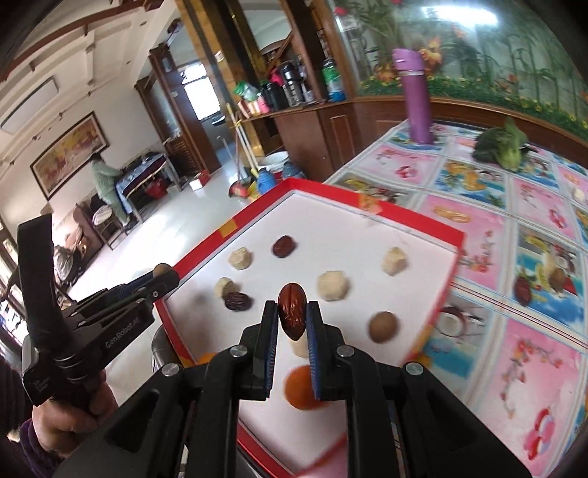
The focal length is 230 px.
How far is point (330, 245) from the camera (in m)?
0.252
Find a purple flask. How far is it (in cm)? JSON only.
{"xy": [415, 96], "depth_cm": 34.4}
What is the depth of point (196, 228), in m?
2.101
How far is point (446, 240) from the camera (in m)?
0.197
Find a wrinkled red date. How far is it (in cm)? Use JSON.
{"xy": [292, 315], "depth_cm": 11.3}
